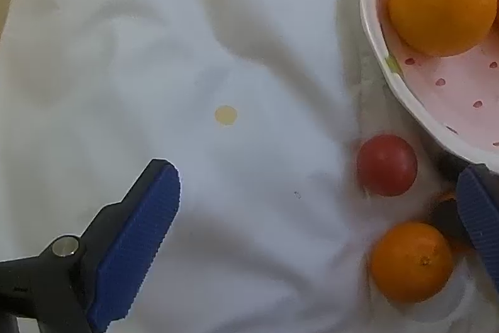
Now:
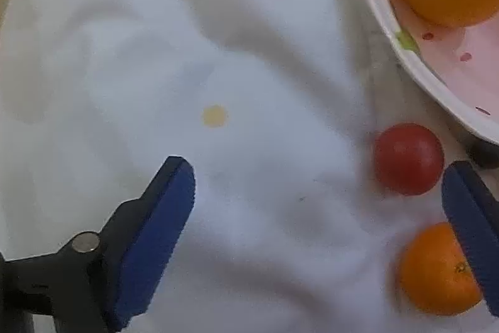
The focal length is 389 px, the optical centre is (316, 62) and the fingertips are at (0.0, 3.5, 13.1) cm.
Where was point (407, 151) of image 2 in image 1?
[387, 159]
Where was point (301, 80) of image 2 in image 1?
[301, 90]
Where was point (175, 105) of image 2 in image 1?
[189, 104]
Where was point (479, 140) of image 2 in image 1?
[448, 155]
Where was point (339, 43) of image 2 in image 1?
[336, 61]
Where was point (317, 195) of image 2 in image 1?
[308, 191]
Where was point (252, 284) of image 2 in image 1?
[245, 266]
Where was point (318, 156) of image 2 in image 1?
[310, 158]
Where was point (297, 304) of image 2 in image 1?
[285, 285]
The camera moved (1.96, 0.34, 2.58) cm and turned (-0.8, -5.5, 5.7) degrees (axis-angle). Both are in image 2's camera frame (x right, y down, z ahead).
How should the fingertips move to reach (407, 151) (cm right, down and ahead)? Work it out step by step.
In image 1: (387, 159)
Lens distortion: small
With the camera's turn undone = (387, 159) rotated by (0.8, 5.5, -5.7) degrees = (435, 146)
Parallax in x = 435 - 407 = 28 px
Pixels from centre = 435 - 316 = 119 px
Depth = (focal length × move right - pixels from centre × move ahead) / parallax = (389 × 1.96 - 119 × 2.58) / 28 = (762.44 - 307.02) / 28 = 455.42 / 28 = 16.3 cm
Right of the camera = (x - centre x) × depth / focal length = (407 - 316) × 16.3 / 389 = 3.8 cm
Down from the camera = (y - centre y) × depth / focal length = (151 - 62) × 16.3 / 389 = 3.7 cm
Offset = (right, down, depth) - fingertips = (3.8, 3.7, 16.3) - (0.0, 3.5, 13.1) = (3.8, 0.2, 3.2) cm
Between the fingers? no
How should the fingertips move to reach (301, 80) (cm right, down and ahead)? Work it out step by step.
In image 1: (301, 90)
Lens distortion: small
With the camera's turn undone = (301, 90) rotated by (0.8, 5.5, -5.7) degrees = (341, 84)
Parallax in x = 341 - 301 = 40 px
Pixels from centre = 341 - 316 = 25 px
Depth = (focal length × move right - pixels from centre × move ahead) / parallax = (389 × 1.96 - 25 × 2.58) / 40 = (762.44 - 64.5) / 40 = 697.94 / 40 = 17.4 cm
Right of the camera = (x - centre x) × depth / focal length = (301 - 316) × 17.4 / 389 = -0.7 cm
Down from the camera = (y - centre y) × depth / focal length = (80 - 62) × 17.4 / 389 = 0.8 cm
Offset = (right, down, depth) - fingertips = (-0.7, 0.8, 17.4) - (0.0, 3.5, 13.1) = (-0.7, -2.7, 4.3) cm
Between the fingers? no
